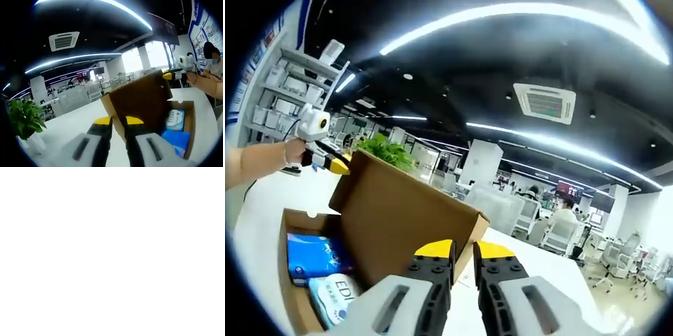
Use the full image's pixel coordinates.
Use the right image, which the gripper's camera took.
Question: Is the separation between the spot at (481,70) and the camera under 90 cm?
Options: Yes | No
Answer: No

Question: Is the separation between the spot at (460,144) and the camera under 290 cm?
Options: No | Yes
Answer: No

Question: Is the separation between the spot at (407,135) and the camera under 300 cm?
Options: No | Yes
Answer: No

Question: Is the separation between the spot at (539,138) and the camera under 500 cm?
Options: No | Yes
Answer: Yes

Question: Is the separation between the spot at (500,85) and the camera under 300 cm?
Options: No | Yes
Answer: Yes

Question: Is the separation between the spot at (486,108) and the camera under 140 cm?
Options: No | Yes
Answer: No

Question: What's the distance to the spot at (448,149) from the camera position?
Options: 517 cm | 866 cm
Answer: 517 cm

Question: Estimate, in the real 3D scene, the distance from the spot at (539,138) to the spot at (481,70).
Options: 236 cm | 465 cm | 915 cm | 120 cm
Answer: 236 cm

